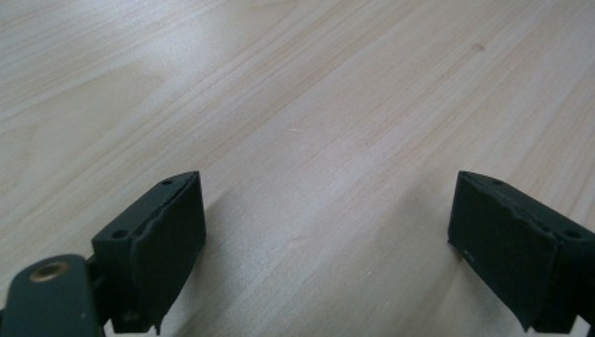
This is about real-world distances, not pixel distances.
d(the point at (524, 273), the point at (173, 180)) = 8.6 centimetres
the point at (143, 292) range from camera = 6.1 centimetres
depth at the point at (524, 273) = 6.4 centimetres
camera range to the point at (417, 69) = 13.9 centimetres
